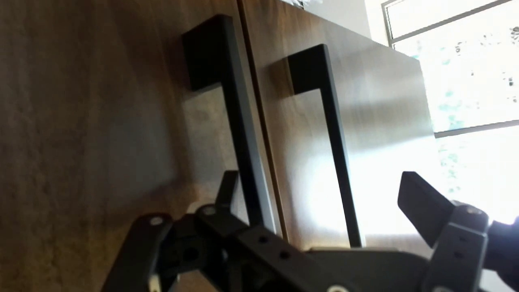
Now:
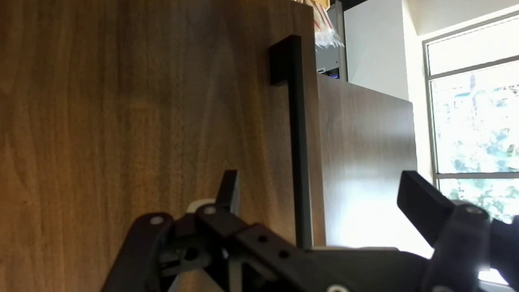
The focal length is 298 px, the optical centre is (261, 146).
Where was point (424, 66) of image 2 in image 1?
[386, 30]
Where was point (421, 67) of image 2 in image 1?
[384, 31]
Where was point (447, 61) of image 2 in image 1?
[407, 22]
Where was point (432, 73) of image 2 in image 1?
[394, 36]
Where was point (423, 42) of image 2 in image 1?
[382, 5]
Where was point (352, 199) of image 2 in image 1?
[391, 192]
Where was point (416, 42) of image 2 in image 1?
[376, 7]
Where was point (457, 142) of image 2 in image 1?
hidden
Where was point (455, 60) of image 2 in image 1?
[415, 20]
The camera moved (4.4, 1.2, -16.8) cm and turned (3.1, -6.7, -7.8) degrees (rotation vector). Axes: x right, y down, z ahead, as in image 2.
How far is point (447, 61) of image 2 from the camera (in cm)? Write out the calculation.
Same point in image 1: (407, 22)
Lens distortion: small
Without the rotation = (407, 22) rotated by (-3.1, 6.7, 7.8) degrees = (465, 57)
Disparity in x = 465 - 447 = 18 px
Pixels from centre = 465 - 261 = 204 px
Depth = (focal length * move right - pixels from centre * move ahead) / disparity = (298 * 4.4 - 204 * (-16.8)) / 18 = (1311.2 - (-3427.2)) / 18 = 4738.4 / 18 = 263.2 cm
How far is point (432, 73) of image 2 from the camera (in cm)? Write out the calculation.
Same point in image 1: (394, 36)
Lens distortion: small
Without the rotation = (394, 36) rotated by (-3.1, 6.7, 7.8) degrees = (449, 70)
Disparity in x = 449 - 432 = 17 px
Pixels from centre = 449 - 261 = 188 px
Depth = (focal length * move right - pixels from centre * move ahead) / disparity = (298 * 4.4 - 188 * (-16.8)) / 17 = (1311.2 - (-3158.4)) / 17 = 4469.6 / 17 = 262.9 cm
